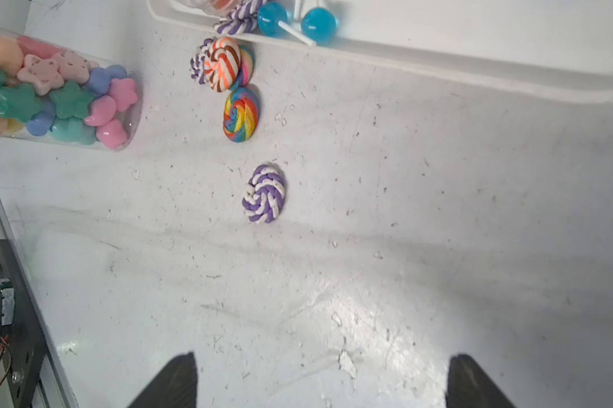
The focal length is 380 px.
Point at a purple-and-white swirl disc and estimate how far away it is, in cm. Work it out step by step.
Location: (264, 196)
Opposite edges: (255, 223), (275, 167)
Apparent size = √((275 - 255)² + (223 - 167)²) = 59 px
Real size ≈ 2.7 cm
Distance from the camera = focal length · real size / apparent size = 380 · 2.7 / 59 = 17.4 cm
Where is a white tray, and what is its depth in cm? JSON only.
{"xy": [587, 36], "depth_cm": 10.8}
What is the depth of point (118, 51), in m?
0.323
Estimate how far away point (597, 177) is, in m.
0.105
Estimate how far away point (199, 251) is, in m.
0.217
